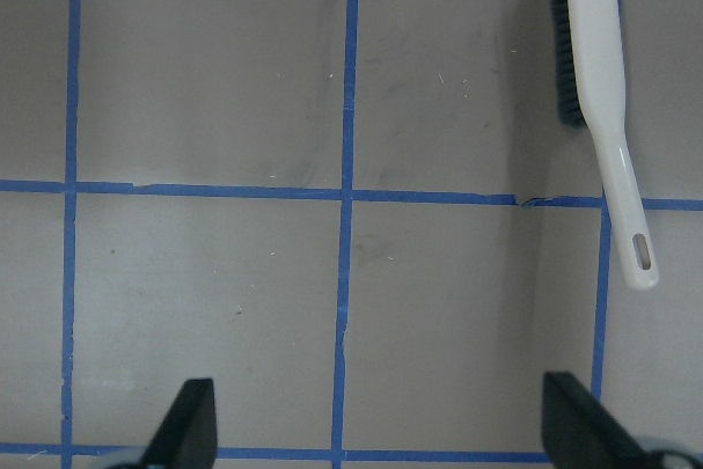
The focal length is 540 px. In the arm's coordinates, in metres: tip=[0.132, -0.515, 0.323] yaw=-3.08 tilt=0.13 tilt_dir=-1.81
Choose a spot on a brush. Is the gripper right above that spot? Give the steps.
Brush: at (593, 30)
Where the gripper would land: (338, 267)
Gap right in the image: about 0.207 m
Gap up in the image: about 0.191 m
Image right, in the arm's axes = (cos(yaw), sin(yaw)) = (cos(-3.08), sin(-3.08)) = (-0.998, -0.062)
Image up, in the arm's axes = (-sin(yaw), cos(yaw)) = (0.062, -0.998)
Move = gap right * image right + gap up * image up = 0.207 * (-0.998, -0.062) + 0.191 * (0.062, -0.998) = (-0.195, -0.203) m
New position = tip + move = (0.132, -0.515) + (-0.195, -0.203) = (-0.063, -0.718) m
Length of the move = sqrt((-0.195)^2 + (-0.203)^2) = 0.281 m
Lined up (within 0.02 m)? 0.281 >= 0.02, so no
